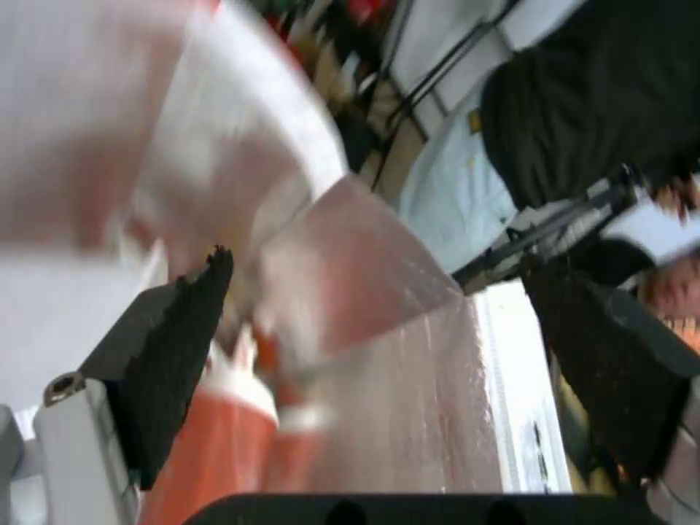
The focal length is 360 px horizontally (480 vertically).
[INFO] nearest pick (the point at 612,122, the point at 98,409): point at 98,409
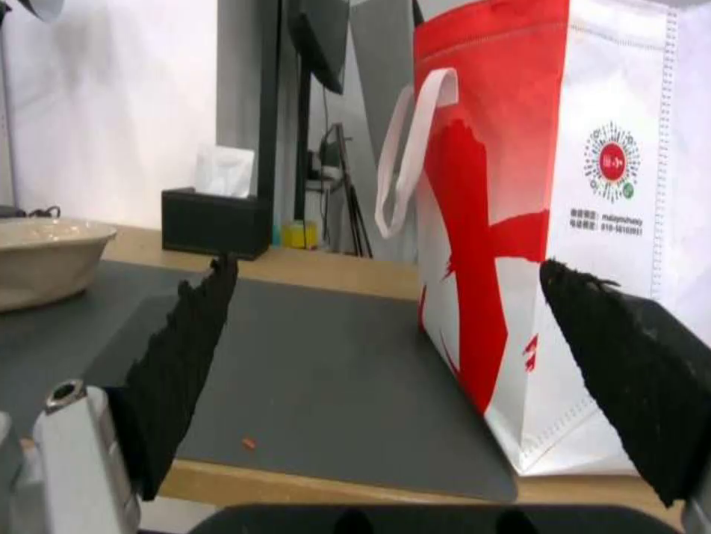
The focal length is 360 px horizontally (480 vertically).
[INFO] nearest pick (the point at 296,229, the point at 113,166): point at 113,166
